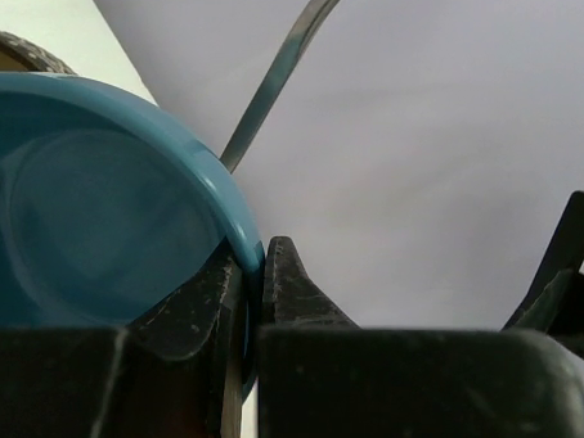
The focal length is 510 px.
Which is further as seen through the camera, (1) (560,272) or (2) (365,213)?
(2) (365,213)

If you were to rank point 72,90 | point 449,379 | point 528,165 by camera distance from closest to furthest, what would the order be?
1. point 449,379
2. point 72,90
3. point 528,165

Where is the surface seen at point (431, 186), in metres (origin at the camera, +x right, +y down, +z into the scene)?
(0.160, -0.037, 0.584)

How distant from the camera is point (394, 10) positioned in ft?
1.692

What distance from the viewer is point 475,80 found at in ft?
1.747

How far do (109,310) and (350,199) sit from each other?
45.1 cm

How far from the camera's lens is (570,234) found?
316mm

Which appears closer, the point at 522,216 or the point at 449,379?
the point at 449,379

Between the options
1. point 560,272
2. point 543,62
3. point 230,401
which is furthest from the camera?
point 543,62

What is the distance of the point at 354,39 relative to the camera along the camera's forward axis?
20.90 inches

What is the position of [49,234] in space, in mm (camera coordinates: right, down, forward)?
(-81, 5, 165)

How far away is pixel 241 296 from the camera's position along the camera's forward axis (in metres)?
0.111

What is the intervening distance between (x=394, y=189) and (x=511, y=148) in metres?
0.134

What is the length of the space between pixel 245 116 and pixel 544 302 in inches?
8.46

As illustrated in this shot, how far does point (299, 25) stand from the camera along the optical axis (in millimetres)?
211

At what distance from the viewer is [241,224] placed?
120 millimetres

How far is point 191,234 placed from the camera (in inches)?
6.30

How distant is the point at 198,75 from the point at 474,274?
15.88 inches

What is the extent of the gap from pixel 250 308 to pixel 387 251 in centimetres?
51.4

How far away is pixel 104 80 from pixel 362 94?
26.9 cm

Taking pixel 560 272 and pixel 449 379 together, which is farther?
pixel 560 272

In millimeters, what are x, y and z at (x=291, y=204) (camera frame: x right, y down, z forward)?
(-1, -18, 612)

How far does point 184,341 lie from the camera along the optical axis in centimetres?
7.4
